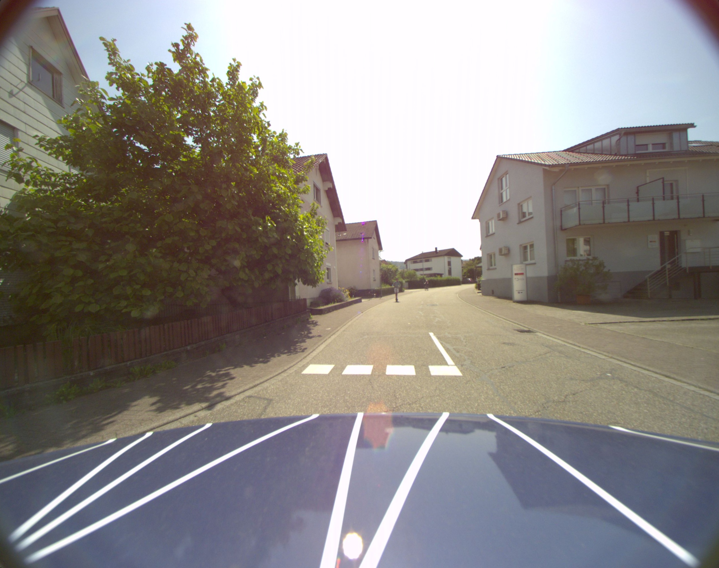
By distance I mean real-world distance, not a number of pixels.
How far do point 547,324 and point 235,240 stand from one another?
34.0 feet

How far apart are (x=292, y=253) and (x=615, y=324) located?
35.0ft

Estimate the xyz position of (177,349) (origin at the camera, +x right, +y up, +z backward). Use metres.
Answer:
(-3.63, -1.24, -5.00)

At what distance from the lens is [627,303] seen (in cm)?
1271

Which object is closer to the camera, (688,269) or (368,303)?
(688,269)

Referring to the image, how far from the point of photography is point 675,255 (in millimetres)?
13669

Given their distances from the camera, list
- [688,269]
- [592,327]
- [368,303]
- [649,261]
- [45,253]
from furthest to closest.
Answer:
[368,303]
[649,261]
[688,269]
[592,327]
[45,253]

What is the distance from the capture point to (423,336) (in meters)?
7.96

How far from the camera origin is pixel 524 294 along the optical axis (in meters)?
15.0

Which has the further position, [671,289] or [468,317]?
[671,289]

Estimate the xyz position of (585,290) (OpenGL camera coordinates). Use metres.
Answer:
(12.01, -0.21, -13.47)

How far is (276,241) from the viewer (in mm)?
7235

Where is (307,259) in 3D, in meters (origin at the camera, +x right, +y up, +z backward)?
(-1.67, 0.85, -7.89)

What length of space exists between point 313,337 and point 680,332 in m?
10.4

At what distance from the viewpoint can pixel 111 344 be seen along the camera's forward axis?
460 centimetres

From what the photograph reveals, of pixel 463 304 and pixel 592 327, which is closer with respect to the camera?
pixel 592 327

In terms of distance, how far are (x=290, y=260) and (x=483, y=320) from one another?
8.27 m

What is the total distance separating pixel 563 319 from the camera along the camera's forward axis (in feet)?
31.4

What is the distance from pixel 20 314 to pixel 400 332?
32.8 ft

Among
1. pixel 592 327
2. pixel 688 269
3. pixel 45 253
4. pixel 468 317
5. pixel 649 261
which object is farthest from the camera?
pixel 649 261

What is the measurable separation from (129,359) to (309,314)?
267 inches

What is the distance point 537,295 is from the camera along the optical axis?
1481 cm

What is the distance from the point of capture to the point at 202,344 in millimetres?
5545
